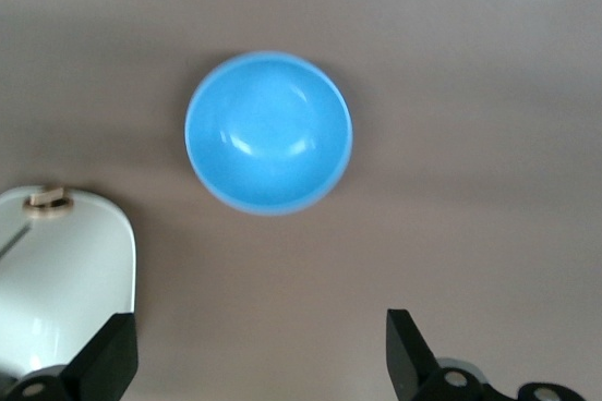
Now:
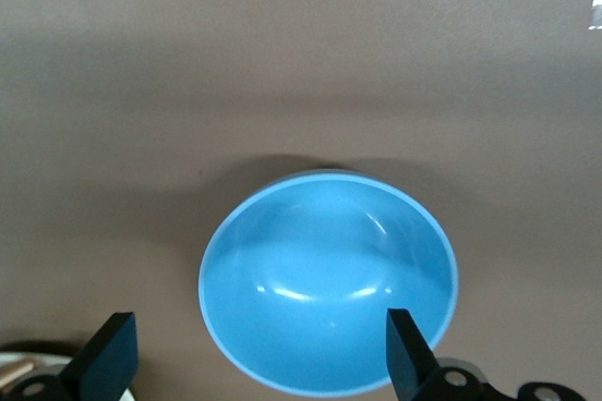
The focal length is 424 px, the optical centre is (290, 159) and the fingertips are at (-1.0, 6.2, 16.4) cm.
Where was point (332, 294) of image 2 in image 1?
[274, 149]
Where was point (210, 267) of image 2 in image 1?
[193, 119]
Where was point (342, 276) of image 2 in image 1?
[281, 135]
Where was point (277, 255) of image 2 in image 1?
[237, 116]
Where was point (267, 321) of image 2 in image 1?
[231, 167]
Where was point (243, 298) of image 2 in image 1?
[214, 144]
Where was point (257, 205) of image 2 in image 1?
[225, 75]
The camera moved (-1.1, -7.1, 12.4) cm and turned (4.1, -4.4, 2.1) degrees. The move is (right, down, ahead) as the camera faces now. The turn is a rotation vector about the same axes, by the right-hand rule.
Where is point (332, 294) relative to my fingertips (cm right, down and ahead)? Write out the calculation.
In image 1: (274, 149)
Lens distortion: small
Without the rotation = (274, 149) rotated by (-4.1, 4.4, -2.1) degrees = (307, 179)
Shift in y = 179 - 294 = -115 px
Pixels from centre = 179 - 159 = 20 px
Depth = (focal length * move down - pixels from centre * move ahead) / shift = (424 * (-7.1) - 20 * 12.4) / (-115) = (-3010.4 - 248) / (-115) = -3258.4 / (-115) = 28.3 cm
Right of the camera = (x - centre x) * depth / focal length = (332 - 290) * 28.3 / 424 = 2.8 cm
Down from the camera = (y - centre y) * depth / focal length = (294 - 159) * 28.3 / 424 = 9.0 cm
From the fingertips = (right, down, depth) - fingertips = (2.8, 9.0, 28.3) - (-1.0, 6.2, 16.4) = (3.8, 2.8, 11.9) cm
Would closing now pinch that exact spot? no
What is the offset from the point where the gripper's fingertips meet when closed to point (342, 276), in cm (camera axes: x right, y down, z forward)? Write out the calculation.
In image 1: (281, 135)
Lens distortion: small
Without the rotation = (281, 135) rotated by (-4.1, 4.4, -2.1) degrees = (313, 165)
Shift in y = 165 - 276 = -111 px
Pixels from centre = 165 - 159 = 6 px
Depth = (focal length * move down - pixels from centre * move ahead) / shift = (424 * (-7.1) - 6 * 12.4) / (-111) = (-3010.4 - 74.4) / (-111) = -3084.8 / (-111) = 27.8 cm
Right of the camera = (x - centre x) * depth / focal length = (342 - 290) * 27.8 / 424 = 3.4 cm
Down from the camera = (y - centre y) * depth / focal length = (276 - 159) * 27.8 / 424 = 7.7 cm
From the fingertips = (right, down, depth) - fingertips = (3.4, 7.7, 27.8) - (-1.0, 6.2, 16.4) = (4.4, 1.5, 11.4) cm
Would closing now pinch that exact spot? no
